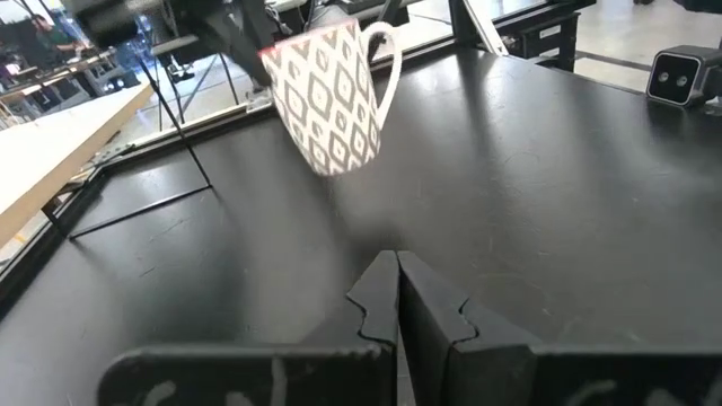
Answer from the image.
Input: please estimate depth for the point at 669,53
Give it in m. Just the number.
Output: 0.334
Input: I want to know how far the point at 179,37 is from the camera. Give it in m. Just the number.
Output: 0.273
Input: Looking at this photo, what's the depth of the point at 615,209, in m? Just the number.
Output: 0.257
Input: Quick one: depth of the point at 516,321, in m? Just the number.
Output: 0.208
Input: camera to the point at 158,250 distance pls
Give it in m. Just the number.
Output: 0.396
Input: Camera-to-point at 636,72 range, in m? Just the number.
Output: 2.152
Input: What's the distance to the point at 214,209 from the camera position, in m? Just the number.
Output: 0.439
